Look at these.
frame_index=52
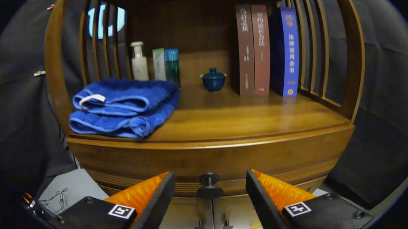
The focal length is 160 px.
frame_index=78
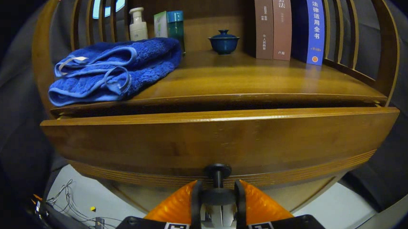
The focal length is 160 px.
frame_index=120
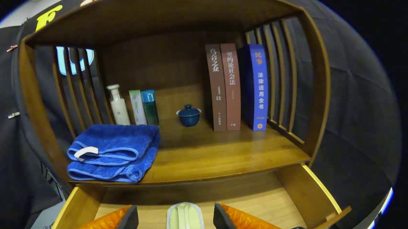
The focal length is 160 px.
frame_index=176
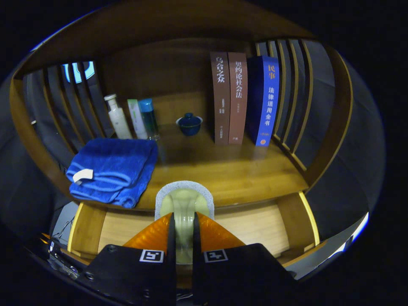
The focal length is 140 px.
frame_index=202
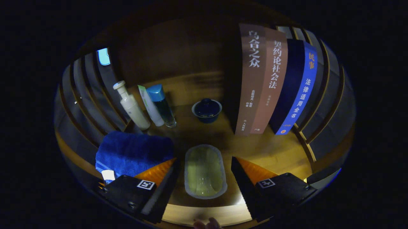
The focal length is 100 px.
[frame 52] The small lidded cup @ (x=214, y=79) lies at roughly 0.39 metres from the camera.
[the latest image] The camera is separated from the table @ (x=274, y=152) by 0.19 metres.
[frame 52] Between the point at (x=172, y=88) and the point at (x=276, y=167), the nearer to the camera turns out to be the point at (x=276, y=167).
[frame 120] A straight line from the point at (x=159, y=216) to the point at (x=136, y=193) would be 0.11 metres long.
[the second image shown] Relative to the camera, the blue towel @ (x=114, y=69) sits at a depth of 0.13 metres.
